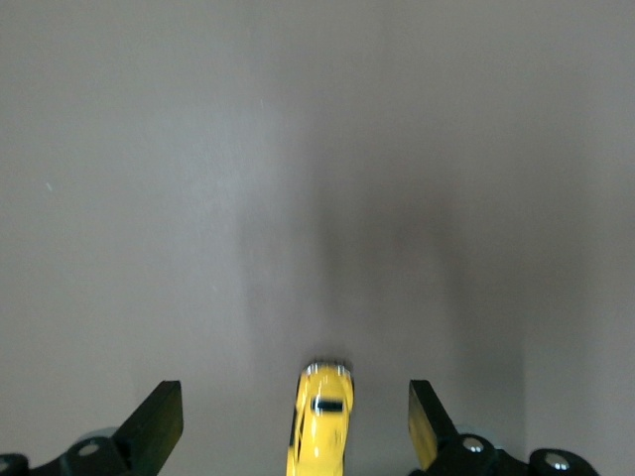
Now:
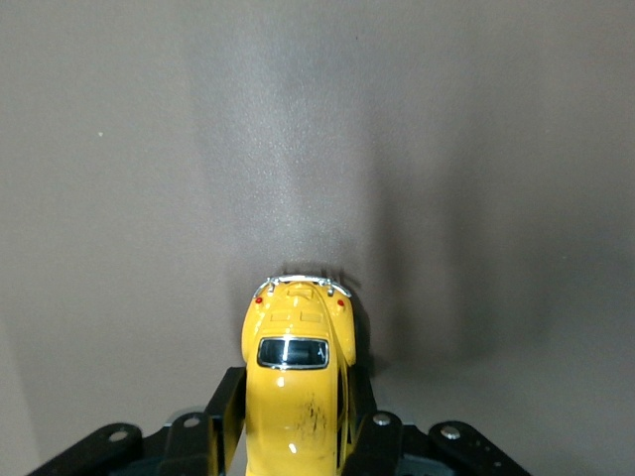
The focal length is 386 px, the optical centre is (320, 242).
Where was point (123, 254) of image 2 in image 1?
[222, 356]
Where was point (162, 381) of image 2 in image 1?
[238, 428]
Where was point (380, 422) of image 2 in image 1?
on the gripper
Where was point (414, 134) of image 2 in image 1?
[381, 300]
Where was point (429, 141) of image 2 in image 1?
[387, 303]
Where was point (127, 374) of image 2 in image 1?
[216, 425]
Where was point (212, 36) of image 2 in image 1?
[285, 249]
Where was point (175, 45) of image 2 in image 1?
[264, 251]
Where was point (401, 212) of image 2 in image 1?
[373, 336]
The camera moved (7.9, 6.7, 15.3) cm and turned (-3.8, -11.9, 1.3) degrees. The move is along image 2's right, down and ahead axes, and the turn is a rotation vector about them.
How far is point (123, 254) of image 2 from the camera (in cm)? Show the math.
Same point in image 1: (222, 356)
Lens distortion: small
Corrected for the turn = (222, 356) rotated by (3.8, 11.9, -1.3) degrees = (307, 327)
Parallax in x = 307 − 123 = 184 px
Pixels from centre = 307 − 320 = -13 px
Depth = (focal length × move right − pixels from centre × move ahead) / parallax = (386 × 7.9 − (-13) × 15.3) / 184 = (3049.4 − (-198.9)) / 184 = 3248.3 / 184 = 17.7 cm
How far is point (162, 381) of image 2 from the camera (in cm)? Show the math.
Same point in image 1: (238, 428)
Lens distortion: small
Corrected for the turn = (238, 428) rotated by (3.8, 11.9, -1.3) degrees = (324, 395)
Parallax in x = 324 − 162 = 162 px
Pixels from centre = 324 − 320 = 4 px
Depth = (focal length × move right − pixels from centre × move ahead) / parallax = (386 × 7.9 − 4 × 15.3) / 162 = (3049.4 − 61.2) / 162 = 2988.2 / 162 = 18.4 cm
